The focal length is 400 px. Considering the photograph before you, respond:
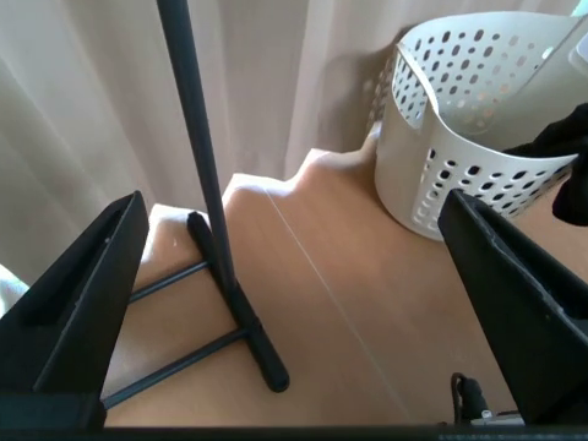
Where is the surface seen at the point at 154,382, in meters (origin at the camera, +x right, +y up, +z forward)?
(-0.247, -0.287, 0.694)

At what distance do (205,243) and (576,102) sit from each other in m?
0.773

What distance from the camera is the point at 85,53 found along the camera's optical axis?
1.722ft

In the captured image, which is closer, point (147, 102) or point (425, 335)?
point (147, 102)

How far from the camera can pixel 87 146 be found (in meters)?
0.576

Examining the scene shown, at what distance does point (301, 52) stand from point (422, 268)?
497 millimetres

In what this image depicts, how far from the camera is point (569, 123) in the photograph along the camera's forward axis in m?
0.673

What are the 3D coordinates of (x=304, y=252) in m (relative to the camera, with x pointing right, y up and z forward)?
(0.020, -0.068, 0.861)

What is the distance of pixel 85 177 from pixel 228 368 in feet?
1.349

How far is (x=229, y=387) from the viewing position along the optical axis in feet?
2.318

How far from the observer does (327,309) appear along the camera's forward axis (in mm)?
796

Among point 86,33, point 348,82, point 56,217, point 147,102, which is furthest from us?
point 348,82

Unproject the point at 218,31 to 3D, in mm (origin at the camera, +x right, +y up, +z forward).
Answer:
(-119, 297, 621)

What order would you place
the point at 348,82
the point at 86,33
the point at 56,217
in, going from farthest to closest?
the point at 348,82
the point at 56,217
the point at 86,33

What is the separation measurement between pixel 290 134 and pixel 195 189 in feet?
0.715

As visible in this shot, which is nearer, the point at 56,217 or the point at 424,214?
the point at 56,217

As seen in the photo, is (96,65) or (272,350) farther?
(272,350)

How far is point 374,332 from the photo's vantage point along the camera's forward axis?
779mm

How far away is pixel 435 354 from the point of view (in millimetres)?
764

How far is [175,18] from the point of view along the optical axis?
29.8 centimetres

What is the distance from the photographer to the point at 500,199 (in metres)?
0.707

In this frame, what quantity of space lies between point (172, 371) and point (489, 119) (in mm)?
879

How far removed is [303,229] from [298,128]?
0.222 meters
